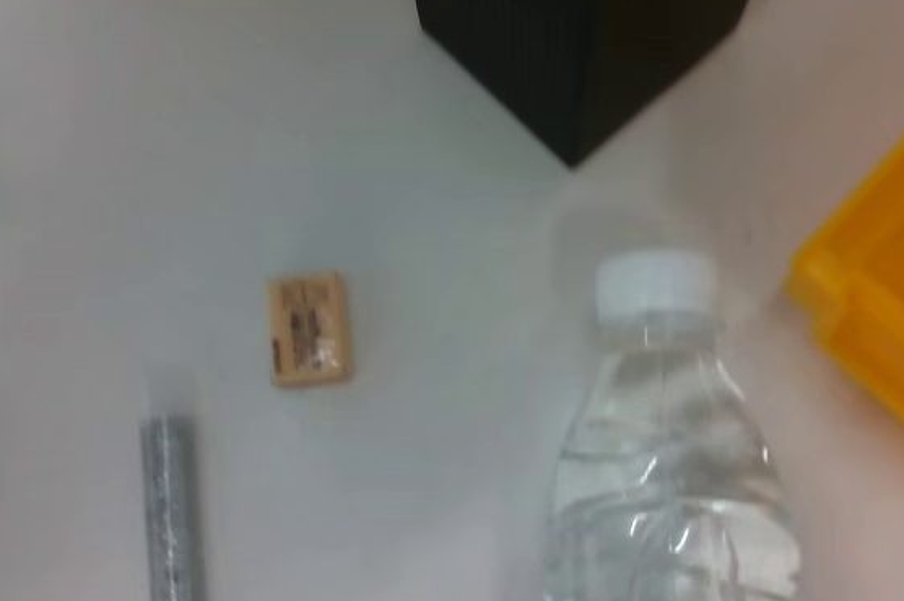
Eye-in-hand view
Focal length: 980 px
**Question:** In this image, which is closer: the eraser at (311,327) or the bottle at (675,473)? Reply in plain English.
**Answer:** It looks like the bottle is nearer.

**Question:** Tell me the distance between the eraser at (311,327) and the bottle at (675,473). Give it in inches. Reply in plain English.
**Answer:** I get 4.4 inches.

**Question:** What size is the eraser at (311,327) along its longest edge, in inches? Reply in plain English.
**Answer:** Around 1.3 inches long.

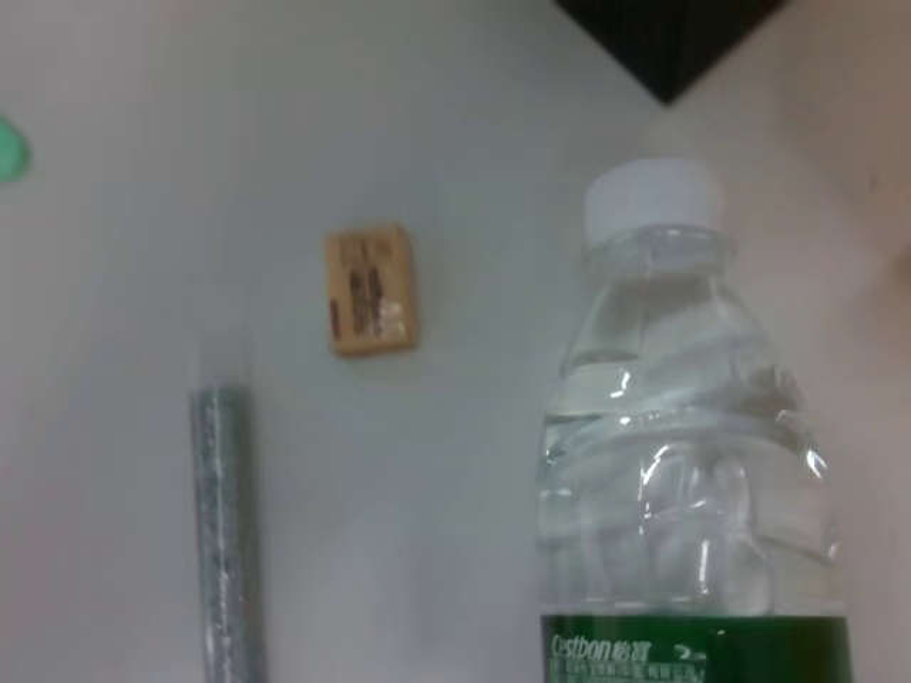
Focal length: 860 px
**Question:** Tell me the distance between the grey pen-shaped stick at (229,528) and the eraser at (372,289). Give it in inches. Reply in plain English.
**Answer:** I get 2.8 inches.

